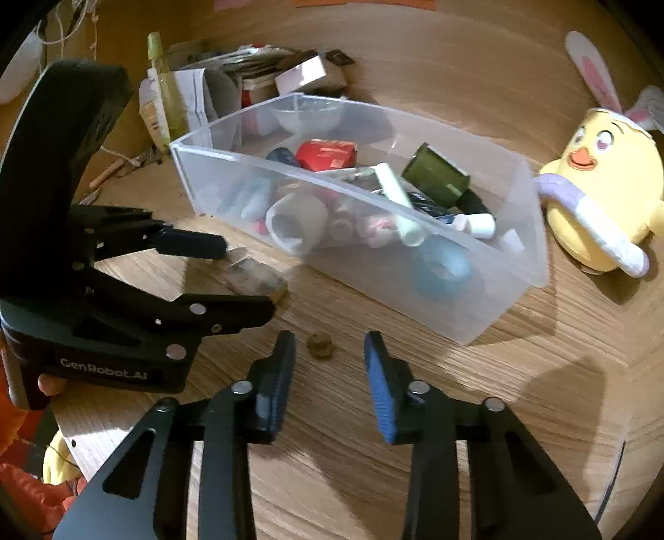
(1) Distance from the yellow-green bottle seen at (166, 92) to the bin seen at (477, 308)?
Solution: 42.5 centimetres
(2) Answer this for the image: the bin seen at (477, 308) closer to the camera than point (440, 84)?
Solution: Yes
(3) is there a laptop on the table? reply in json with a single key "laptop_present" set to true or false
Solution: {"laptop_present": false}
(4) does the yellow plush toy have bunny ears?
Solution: yes, it does
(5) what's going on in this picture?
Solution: black gripper jaws hover over a wooden table with a small brown object between them, near a clear plastic container of assorted items, a yellow plush toy and another black gripper.
